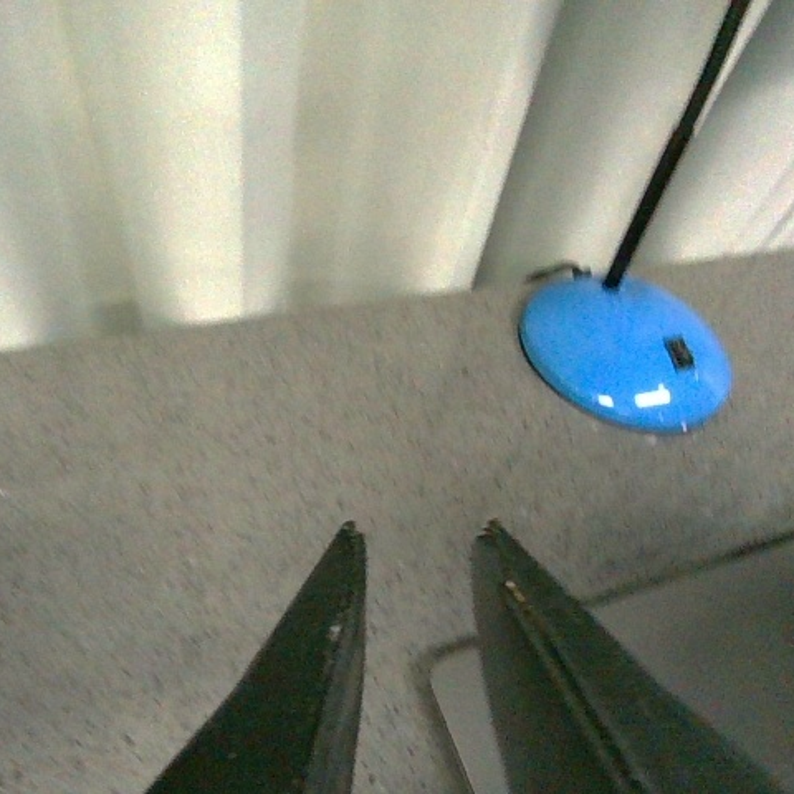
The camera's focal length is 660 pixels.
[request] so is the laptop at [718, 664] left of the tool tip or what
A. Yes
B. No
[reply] B
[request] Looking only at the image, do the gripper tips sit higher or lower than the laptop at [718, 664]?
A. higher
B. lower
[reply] A
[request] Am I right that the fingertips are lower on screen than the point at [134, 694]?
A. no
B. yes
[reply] A
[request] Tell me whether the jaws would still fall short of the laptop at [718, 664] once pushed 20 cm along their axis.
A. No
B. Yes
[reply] A
